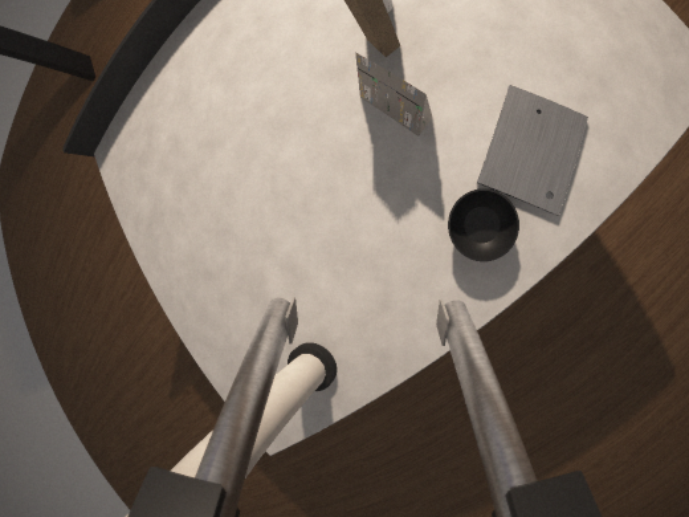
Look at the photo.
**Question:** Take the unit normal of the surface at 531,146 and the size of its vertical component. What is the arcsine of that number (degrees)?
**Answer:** 90

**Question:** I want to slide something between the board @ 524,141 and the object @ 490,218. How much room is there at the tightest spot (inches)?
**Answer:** 0.6

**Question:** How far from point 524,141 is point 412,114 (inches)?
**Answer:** 6.8

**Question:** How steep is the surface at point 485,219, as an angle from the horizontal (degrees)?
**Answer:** 0

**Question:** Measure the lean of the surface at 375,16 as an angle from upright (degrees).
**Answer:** 0

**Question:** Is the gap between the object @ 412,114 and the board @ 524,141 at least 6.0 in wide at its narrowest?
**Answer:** No

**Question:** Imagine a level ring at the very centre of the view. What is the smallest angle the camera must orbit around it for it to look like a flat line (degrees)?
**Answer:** 70

